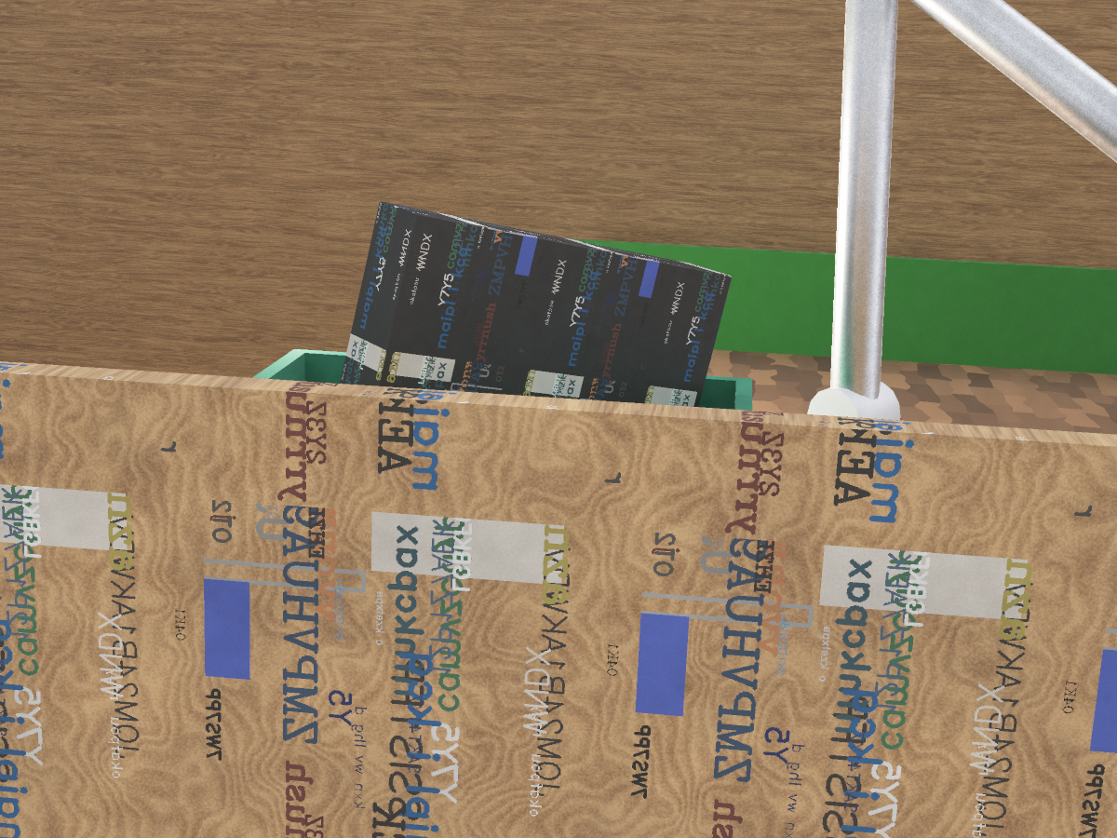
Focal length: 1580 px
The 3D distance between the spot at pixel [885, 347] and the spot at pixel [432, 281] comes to 1.59 m.
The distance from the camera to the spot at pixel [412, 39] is 4.21 m.
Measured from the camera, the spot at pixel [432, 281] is 1.11 m away.
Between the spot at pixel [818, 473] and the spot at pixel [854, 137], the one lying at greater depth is the spot at pixel [854, 137].
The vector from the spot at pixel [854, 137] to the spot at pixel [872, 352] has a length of 0.19 m.
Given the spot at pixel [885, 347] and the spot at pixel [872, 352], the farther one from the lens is the spot at pixel [885, 347].
